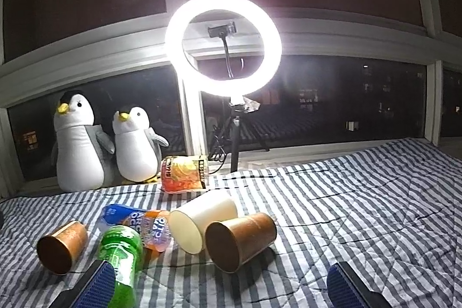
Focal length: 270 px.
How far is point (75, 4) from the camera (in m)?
0.556
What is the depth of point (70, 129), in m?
0.606
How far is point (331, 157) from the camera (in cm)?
71.1
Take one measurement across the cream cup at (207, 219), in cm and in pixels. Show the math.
Real size ≈ 10.8 cm
Edge pixels: (173, 239), (235, 204)
Size in the image = sqrt((235 - 173)^2 + (239 - 204)^2) = 71 px
